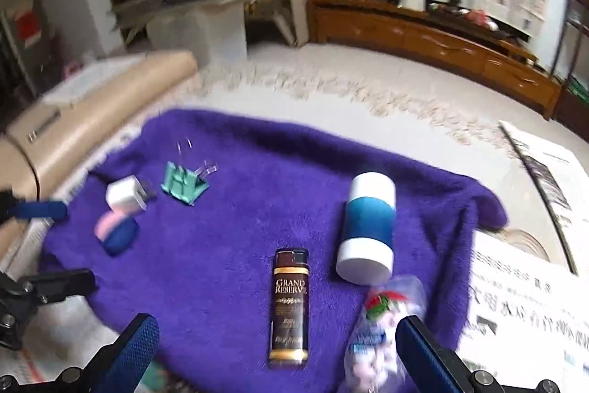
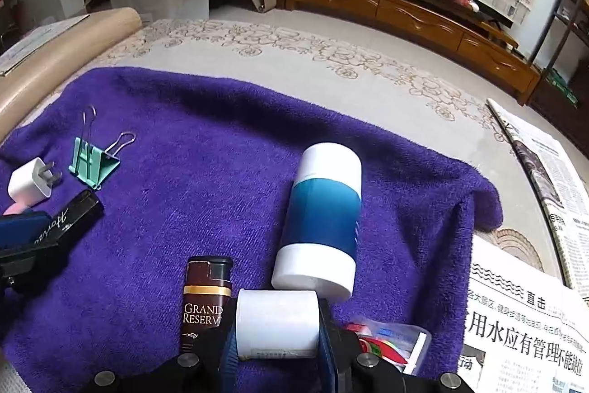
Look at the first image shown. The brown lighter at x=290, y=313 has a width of 0.9 inches.
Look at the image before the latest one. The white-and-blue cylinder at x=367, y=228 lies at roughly 6.5 inches from the camera.
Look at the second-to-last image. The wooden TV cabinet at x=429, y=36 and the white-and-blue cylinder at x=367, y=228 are 73.8 inches apart.
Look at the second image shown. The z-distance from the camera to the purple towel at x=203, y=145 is 7.1 inches.
